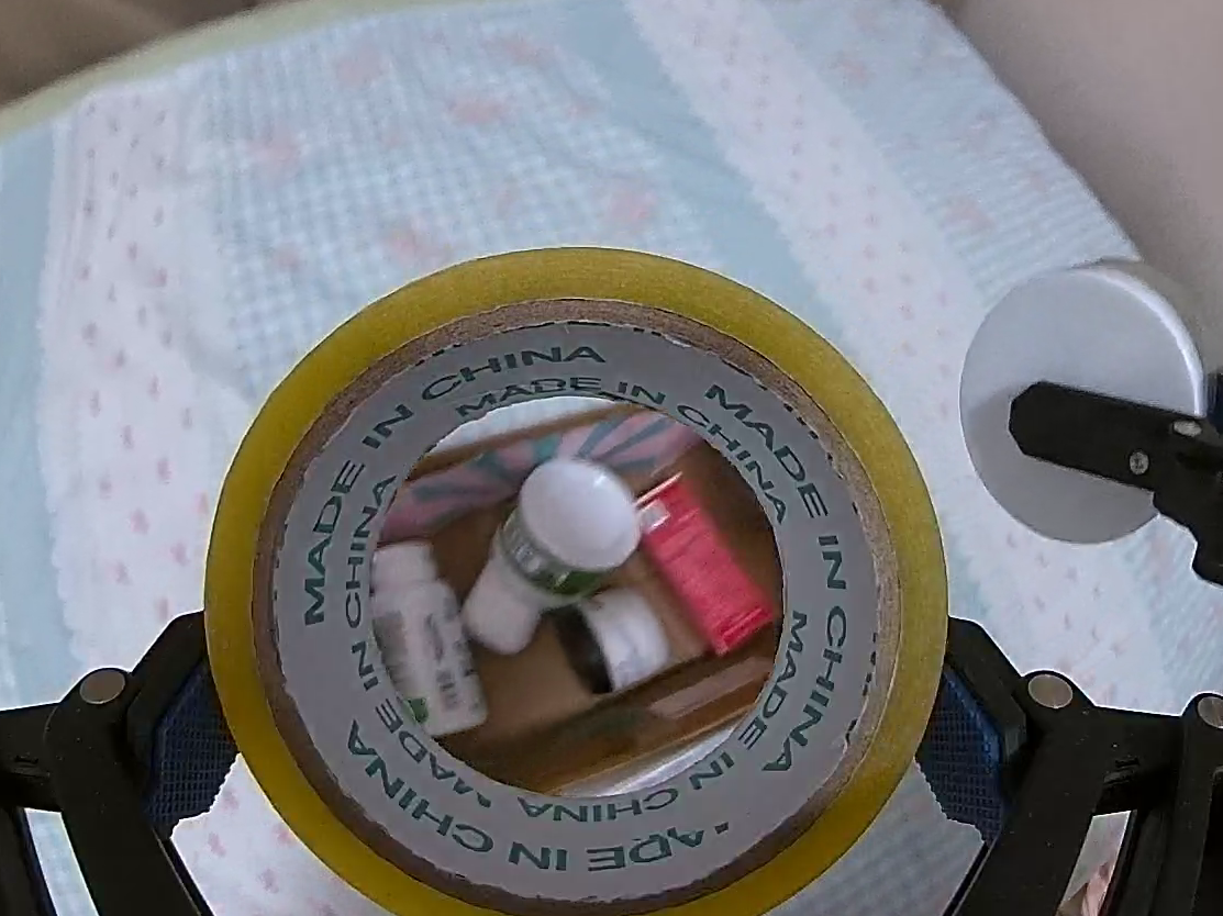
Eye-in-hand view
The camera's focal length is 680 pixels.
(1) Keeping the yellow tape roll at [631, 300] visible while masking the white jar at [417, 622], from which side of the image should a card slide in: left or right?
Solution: Left.
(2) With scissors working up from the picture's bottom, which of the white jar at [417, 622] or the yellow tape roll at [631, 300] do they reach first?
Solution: The white jar.
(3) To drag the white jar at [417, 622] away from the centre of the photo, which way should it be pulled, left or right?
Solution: Left.
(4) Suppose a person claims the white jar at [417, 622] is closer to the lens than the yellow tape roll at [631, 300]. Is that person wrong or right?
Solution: Wrong.
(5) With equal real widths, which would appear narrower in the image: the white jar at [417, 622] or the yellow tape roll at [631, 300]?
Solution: The white jar.
